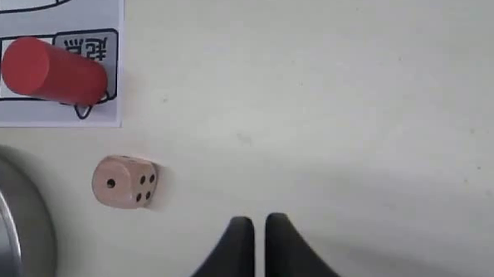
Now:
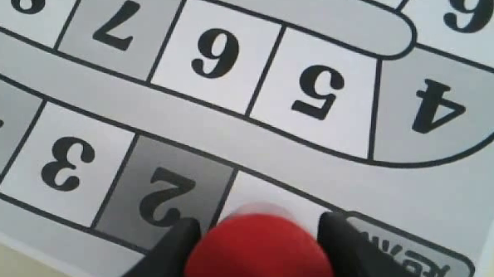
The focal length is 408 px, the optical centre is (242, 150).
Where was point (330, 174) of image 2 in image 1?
[42, 19]
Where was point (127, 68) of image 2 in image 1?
out of view
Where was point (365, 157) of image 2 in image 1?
[55, 2]
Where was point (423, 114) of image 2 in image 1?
out of view
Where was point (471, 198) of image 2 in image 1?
out of view
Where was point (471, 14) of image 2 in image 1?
out of view
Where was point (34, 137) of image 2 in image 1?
out of view
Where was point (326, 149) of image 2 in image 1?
[37, 8]
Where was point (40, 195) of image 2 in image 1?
out of view
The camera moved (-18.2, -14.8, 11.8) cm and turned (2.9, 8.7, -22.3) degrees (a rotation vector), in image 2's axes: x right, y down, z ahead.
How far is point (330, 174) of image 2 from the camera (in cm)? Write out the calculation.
In image 1: (42, 19)
Lens distortion: small
Without the rotation = (42, 19) rotated by (-2.9, -8.7, 22.3) degrees = (33, -50)
Disparity in x = 33 - 330 = -297 px
Pixels from centre = 33 - 242 = -209 px
Depth = (focal length * move right - pixels from centre * move ahead) / disparity = (408 * (-18.2) - (-209) * 11.8) / (-297) = (-7425.6 - (-2466.2)) / (-297) = -4959.4 / (-297) = 16.7 cm
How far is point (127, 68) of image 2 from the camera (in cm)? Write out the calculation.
In image 1: out of view, so can't triangulate
Estimated depth ~ 18.4 cm
